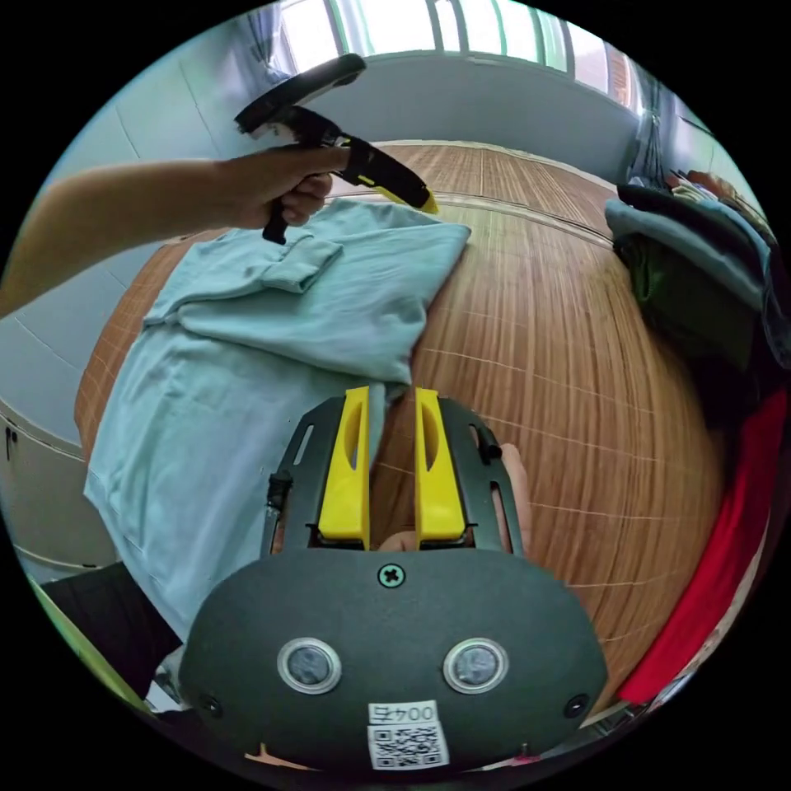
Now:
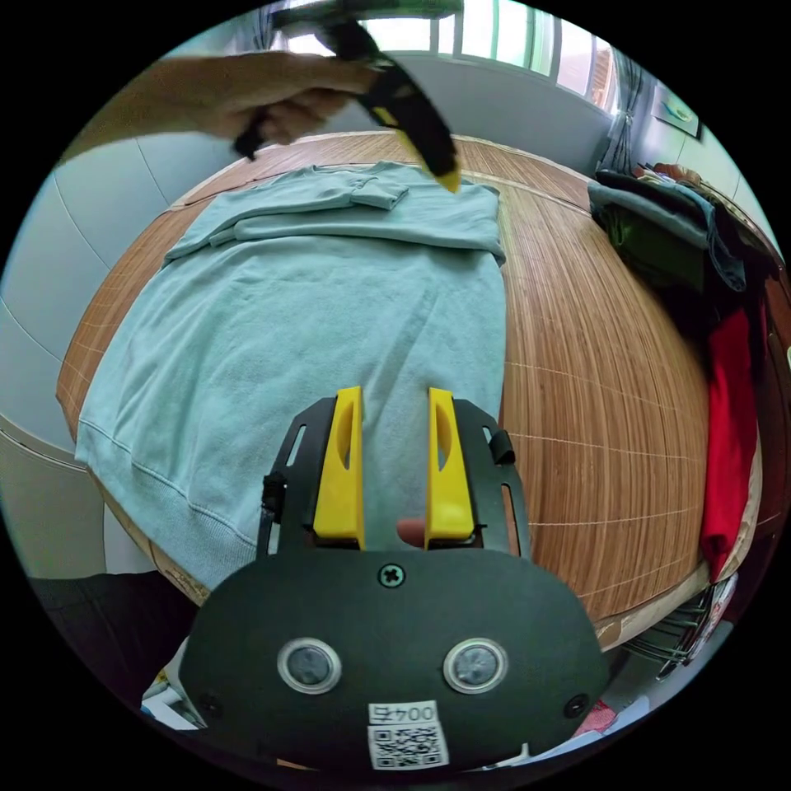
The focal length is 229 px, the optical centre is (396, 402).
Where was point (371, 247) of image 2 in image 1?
[266, 360]
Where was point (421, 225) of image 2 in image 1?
[326, 318]
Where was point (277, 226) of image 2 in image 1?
[206, 315]
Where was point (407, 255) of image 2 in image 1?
[295, 375]
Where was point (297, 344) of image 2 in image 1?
[197, 478]
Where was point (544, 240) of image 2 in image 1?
[515, 309]
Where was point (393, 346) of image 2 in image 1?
[251, 507]
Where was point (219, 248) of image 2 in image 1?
[173, 328]
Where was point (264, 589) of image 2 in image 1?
on the gripper
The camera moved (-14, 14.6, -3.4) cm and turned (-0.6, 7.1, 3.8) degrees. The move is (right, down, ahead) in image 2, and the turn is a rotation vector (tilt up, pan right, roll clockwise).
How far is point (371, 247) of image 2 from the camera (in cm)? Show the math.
Same point in image 1: (266, 360)
Lens distortion: too large to triangulate
Depth by eye ≈ 23.6 cm
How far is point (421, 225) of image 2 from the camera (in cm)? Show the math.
Same point in image 1: (326, 318)
Lens distortion: too large to triangulate
Depth by eye ≈ 24.8 cm
